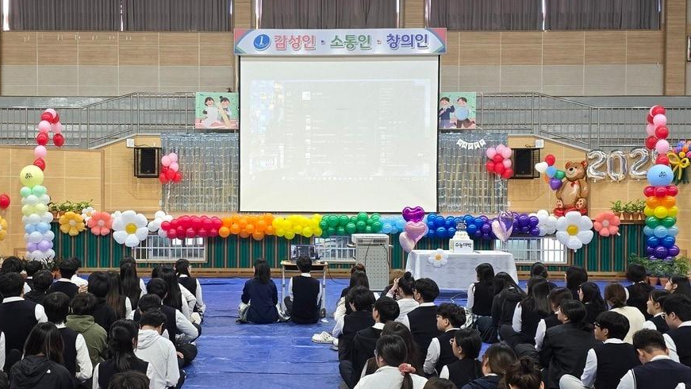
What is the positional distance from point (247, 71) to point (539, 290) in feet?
29.1

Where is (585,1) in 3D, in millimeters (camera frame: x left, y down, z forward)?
(-5872, -4722, 20134)

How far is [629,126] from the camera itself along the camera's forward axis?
1781 cm

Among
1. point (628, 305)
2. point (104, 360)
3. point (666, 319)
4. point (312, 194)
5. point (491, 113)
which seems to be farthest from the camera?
point (491, 113)

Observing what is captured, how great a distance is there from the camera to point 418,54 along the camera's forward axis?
48.3 feet

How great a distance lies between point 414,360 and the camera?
478 cm

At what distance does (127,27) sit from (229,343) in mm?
13153

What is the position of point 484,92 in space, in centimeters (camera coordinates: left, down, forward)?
(-338, -250, 1987)

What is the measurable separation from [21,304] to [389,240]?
785 centimetres

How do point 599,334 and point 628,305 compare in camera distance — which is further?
point 628,305

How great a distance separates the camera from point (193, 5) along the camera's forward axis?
1979 centimetres

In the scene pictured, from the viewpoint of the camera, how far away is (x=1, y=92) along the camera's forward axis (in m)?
19.3

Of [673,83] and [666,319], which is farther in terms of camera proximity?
[673,83]

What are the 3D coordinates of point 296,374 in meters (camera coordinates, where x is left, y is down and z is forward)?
(0.46, 1.67, 7.38)

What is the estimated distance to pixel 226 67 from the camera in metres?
20.0

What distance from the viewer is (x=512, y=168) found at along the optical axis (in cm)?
1560

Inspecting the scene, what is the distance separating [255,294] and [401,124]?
609cm

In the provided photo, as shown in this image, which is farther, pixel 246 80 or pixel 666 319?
pixel 246 80

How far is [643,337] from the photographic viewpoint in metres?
5.08

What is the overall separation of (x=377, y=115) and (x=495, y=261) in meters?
3.93

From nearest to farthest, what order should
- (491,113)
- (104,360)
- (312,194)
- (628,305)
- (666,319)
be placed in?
(104,360) → (666,319) → (628,305) → (312,194) → (491,113)

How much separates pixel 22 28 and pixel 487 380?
18147mm

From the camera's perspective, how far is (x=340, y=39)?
14798 millimetres
